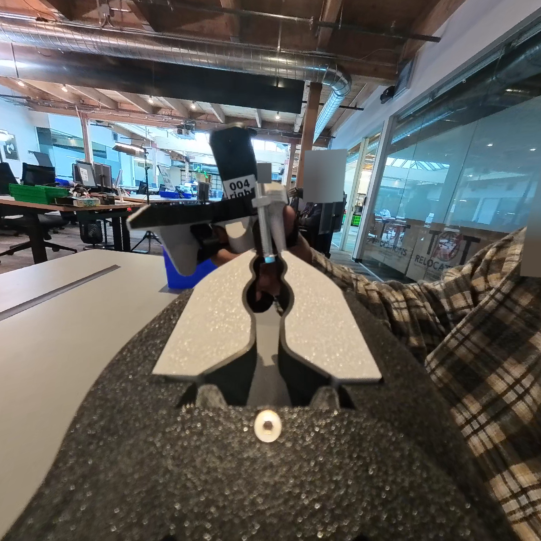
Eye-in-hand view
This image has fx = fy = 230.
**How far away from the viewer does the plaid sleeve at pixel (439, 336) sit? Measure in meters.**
It's 0.306 meters away.

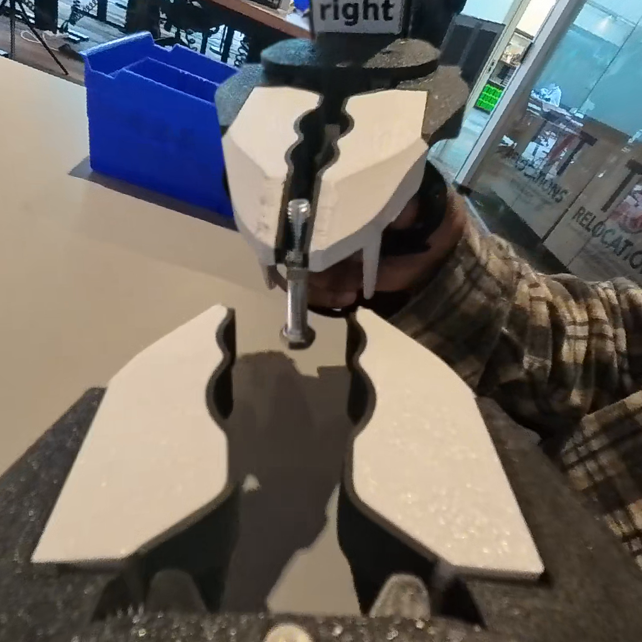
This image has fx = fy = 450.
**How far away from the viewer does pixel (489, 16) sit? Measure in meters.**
It's 4.712 meters away.

